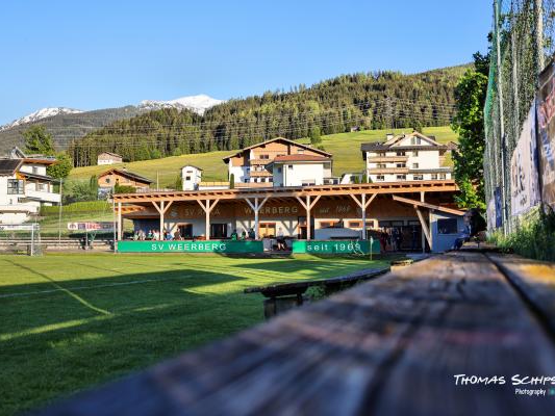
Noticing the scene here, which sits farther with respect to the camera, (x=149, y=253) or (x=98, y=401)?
(x=149, y=253)

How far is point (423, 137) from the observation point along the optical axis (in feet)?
212

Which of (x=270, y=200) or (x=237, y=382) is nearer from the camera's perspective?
(x=237, y=382)

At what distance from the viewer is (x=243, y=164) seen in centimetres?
7111

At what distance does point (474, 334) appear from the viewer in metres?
0.75

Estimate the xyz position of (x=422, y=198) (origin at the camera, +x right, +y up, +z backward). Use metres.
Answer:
(8.52, 0.58, -30.26)

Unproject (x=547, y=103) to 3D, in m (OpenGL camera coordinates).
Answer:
(2.15, 0.83, -4.10)

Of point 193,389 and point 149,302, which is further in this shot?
point 149,302

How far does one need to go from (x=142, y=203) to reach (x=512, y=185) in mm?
35667

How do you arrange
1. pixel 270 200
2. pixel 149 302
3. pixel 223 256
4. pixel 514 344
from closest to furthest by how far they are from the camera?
pixel 514 344 → pixel 149 302 → pixel 223 256 → pixel 270 200

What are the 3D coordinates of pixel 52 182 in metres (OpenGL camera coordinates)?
(-32.15, 3.65, -73.34)

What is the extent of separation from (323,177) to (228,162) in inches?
941

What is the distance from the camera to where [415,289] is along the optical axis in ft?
4.15

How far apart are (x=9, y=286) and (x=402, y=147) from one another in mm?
58057

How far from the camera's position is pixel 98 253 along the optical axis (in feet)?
112

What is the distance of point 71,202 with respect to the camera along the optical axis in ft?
224

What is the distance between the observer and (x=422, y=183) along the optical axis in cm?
3100

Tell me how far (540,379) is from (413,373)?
0.60 ft

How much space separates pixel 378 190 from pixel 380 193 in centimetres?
85

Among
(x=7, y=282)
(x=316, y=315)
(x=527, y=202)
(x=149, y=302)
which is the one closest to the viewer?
(x=316, y=315)

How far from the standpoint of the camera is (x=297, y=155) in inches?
2118

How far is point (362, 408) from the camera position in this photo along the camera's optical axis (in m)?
0.51

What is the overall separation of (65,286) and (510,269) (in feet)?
36.5
